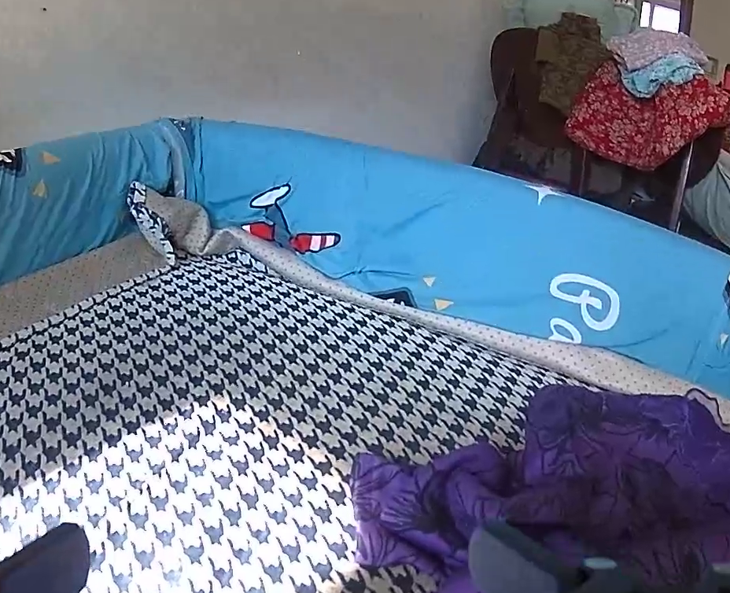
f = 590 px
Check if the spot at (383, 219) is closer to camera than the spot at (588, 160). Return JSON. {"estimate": true}
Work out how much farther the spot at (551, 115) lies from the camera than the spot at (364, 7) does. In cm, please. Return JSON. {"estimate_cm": 32.9}
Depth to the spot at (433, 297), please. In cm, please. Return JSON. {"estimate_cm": 68.0}
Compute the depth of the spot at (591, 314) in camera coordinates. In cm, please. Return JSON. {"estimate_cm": 62.5}
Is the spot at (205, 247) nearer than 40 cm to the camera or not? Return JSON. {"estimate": false}
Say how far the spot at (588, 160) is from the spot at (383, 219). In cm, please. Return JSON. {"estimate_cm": 107.6}
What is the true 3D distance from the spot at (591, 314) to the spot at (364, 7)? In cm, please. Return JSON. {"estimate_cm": 88.4}
